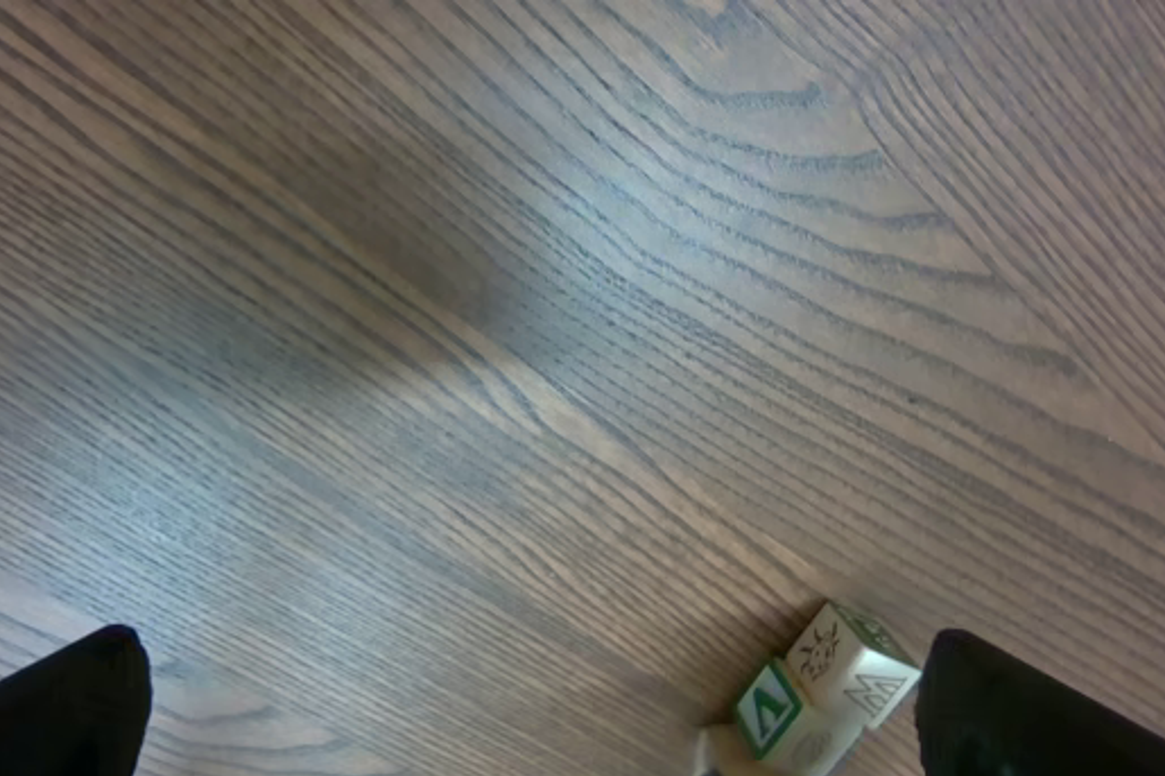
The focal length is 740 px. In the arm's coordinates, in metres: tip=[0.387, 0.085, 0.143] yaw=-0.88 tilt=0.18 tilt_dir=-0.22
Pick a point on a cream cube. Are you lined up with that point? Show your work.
Cream cube: pixel (849, 664)
Where the gripper would land: (455, 355)
Offset right in the picture ≈ 0.139 m
Offset up in the picture ≈ -0.113 m
Picture right, in the arm's axes = (cos(yaw), sin(yaw)) = (cos(-0.88), sin(-0.88)) = (0.637, -0.771)
Picture up, in the arm's axes = (-sin(yaw), cos(yaw)) = (0.771, 0.637)
Move = offset right · picture right + offset up · picture up = 0.139 · (0.637, -0.771) + (-0.113) · (0.771, 0.637) = (0.001, -0.179) m
New position = tip + move = (0.387, 0.085) + (0.001, -0.179) = (0.388, -0.094) m
Distance to move = √(0.001² + (-0.179)²) = 0.179 m
Lined up (within 0.02 m)? 0.179 ≥ 0.02, so no
